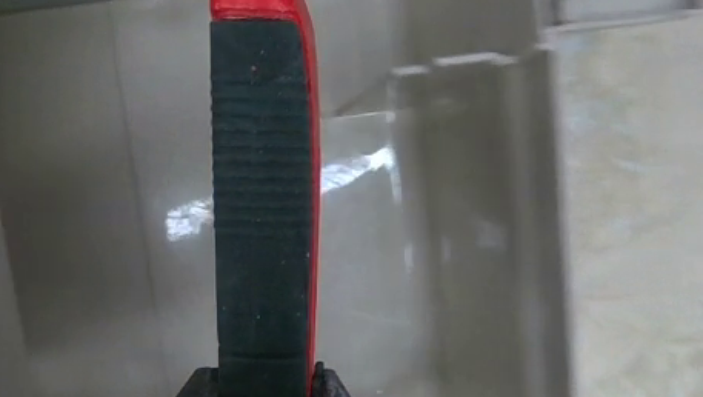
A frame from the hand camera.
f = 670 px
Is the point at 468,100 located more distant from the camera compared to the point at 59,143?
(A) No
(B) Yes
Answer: A
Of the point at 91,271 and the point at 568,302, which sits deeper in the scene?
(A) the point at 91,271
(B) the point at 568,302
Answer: A
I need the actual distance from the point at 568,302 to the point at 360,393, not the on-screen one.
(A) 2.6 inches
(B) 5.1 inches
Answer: B
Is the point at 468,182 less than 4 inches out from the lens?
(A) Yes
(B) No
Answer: B
